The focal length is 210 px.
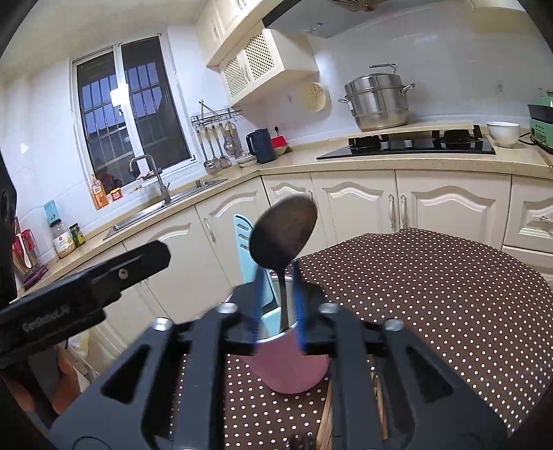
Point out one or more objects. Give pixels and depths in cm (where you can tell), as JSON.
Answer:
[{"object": "dark shiny metal spoon", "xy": [282, 239]}, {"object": "knife", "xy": [242, 239], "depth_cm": 20.2}, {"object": "pink cup", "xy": [290, 363], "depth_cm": 14.2}]

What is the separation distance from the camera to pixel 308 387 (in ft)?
0.528

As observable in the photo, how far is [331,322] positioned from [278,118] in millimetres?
1821

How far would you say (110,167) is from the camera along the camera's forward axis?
1206 mm

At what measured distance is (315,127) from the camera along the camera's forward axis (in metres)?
1.445

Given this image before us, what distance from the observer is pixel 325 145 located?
1.364 m

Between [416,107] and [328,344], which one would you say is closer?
[328,344]

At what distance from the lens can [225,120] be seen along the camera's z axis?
1594 millimetres

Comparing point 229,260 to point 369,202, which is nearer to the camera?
point 369,202

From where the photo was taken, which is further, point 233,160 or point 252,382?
point 233,160

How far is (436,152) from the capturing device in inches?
20.22

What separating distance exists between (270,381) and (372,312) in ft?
0.496

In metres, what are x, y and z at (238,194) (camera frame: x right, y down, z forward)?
(-0.216, -0.110, 1.161)

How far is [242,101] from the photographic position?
153.4cm

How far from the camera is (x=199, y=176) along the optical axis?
1.566 metres

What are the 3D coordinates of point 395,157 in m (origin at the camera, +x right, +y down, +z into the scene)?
(0.382, -0.185, 0.604)

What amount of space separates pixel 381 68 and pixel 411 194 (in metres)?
0.801

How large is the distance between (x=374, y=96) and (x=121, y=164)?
5.462 ft
